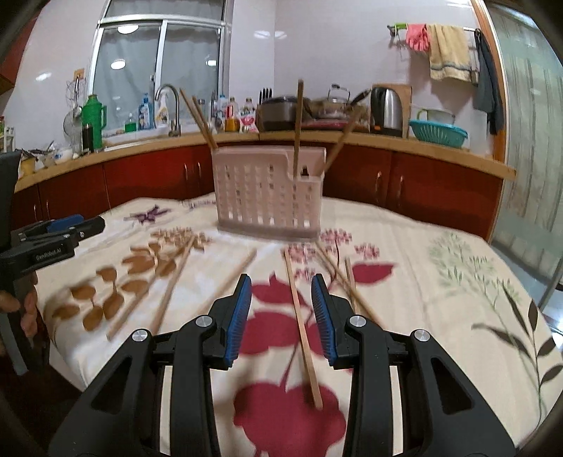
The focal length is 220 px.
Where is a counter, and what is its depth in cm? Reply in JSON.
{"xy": [404, 147], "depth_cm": 55.7}
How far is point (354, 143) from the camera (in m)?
0.689
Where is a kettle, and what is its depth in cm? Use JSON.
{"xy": [387, 109], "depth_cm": 69.6}
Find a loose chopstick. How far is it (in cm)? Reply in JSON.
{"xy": [302, 327], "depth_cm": 19.1}
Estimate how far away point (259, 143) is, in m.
1.091
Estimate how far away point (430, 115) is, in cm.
71.7
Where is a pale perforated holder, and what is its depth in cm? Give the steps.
Pixel: (269, 191)
Endpoints: (263, 238), (269, 146)
Size in the image = √((269 − 263)² + (238 − 146)²) = 92 px
Physical size ≈ 14.9 cm
Depth = focal length × physical size / size in the image = 220 × 14.9 / 92 = 35.6 cm
